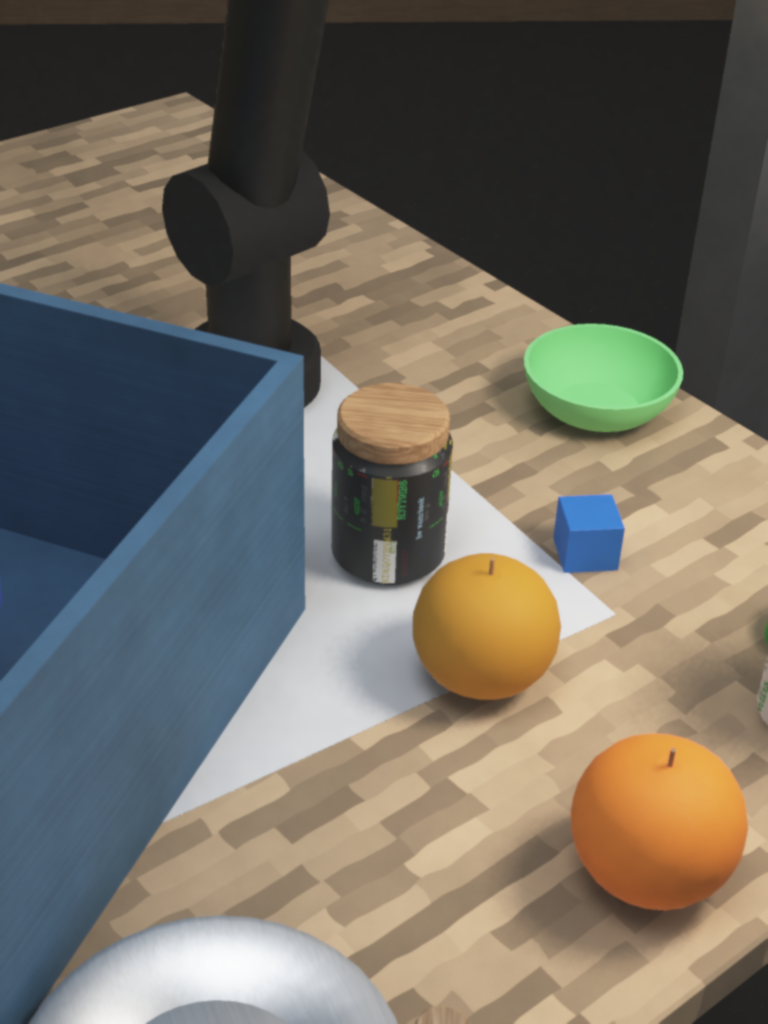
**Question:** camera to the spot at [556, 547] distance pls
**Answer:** Approx. 89.9 centimeters

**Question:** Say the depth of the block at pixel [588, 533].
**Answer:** Approx. 86.5 centimeters

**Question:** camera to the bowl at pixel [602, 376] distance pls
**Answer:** Approx. 104.1 centimeters

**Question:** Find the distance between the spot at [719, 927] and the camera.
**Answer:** Approx. 68.7 centimeters

